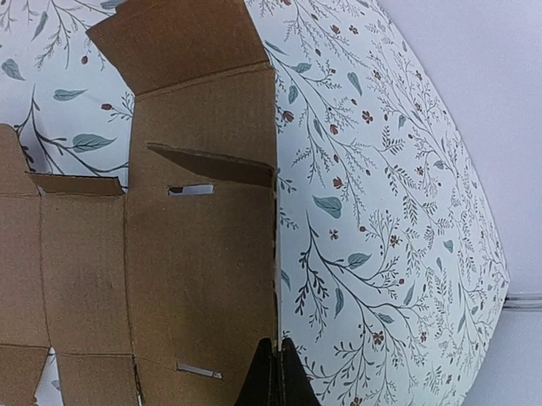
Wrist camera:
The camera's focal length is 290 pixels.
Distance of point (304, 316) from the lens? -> Somewhere near 228 millimeters.
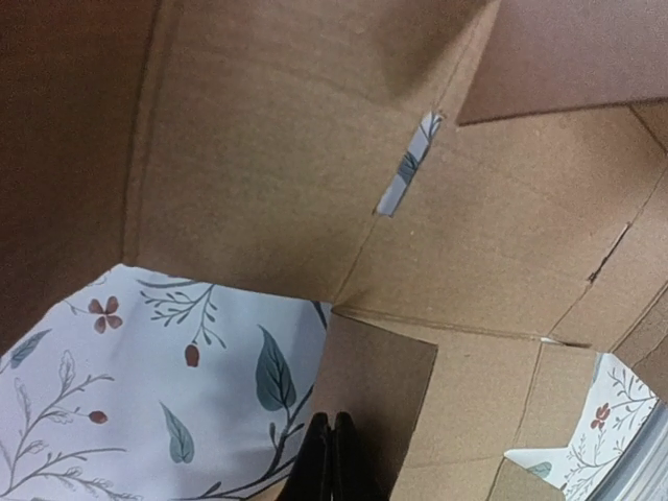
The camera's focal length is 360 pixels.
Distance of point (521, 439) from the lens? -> Somewhere near 138 millimeters.
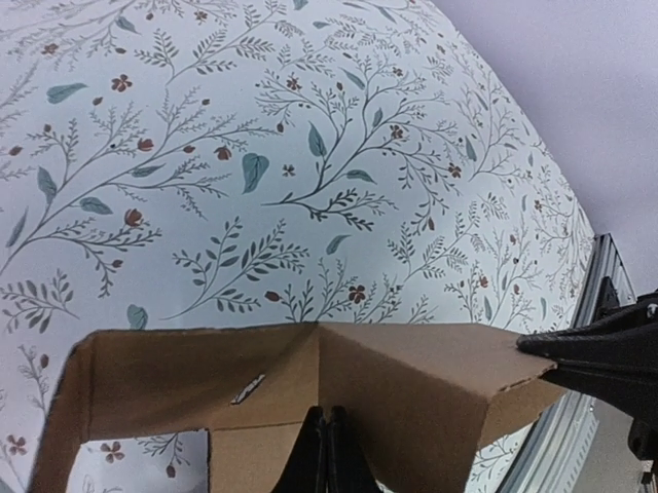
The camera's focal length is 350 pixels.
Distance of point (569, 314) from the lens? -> Somewhere near 373 millimeters.
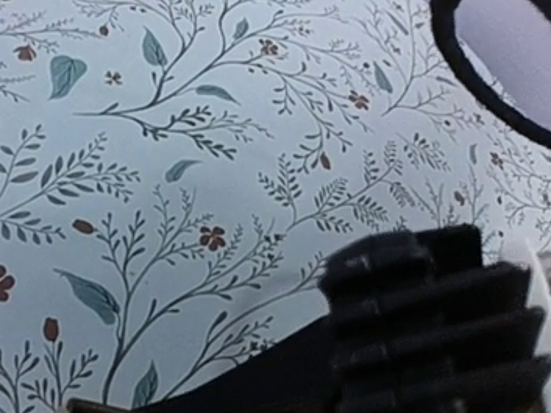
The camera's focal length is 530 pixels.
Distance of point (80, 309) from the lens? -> Somewhere near 201 millimeters.
